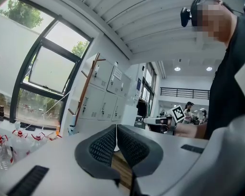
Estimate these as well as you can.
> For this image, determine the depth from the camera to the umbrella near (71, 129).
52.7 cm
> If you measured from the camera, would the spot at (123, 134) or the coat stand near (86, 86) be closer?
the spot at (123, 134)
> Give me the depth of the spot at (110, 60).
167.6 cm
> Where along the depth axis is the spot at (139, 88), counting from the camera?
310.4 cm
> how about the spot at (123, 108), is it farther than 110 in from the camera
no
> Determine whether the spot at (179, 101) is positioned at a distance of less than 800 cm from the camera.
yes
